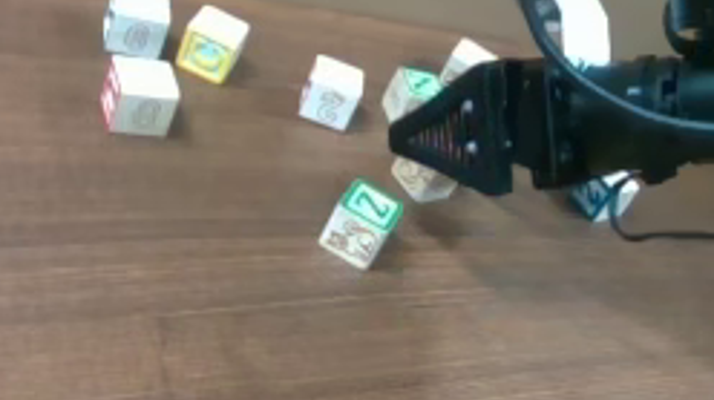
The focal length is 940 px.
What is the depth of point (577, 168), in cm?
47.3
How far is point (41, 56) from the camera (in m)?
0.499
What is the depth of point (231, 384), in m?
0.404
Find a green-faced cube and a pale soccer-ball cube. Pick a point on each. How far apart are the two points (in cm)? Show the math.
Green-faced cube: at (364, 220), depth ≈ 48.4 cm
Pale soccer-ball cube: at (139, 93), depth ≈ 47.4 cm
Offset in the image plane ≈ 13.0 cm
Depth offset = 48.4 - 47.4 = 1.0 cm
Total distance = √(offset in the image plane² + depth offset²) = √(13.0² + 1.0²) = 13.0 cm
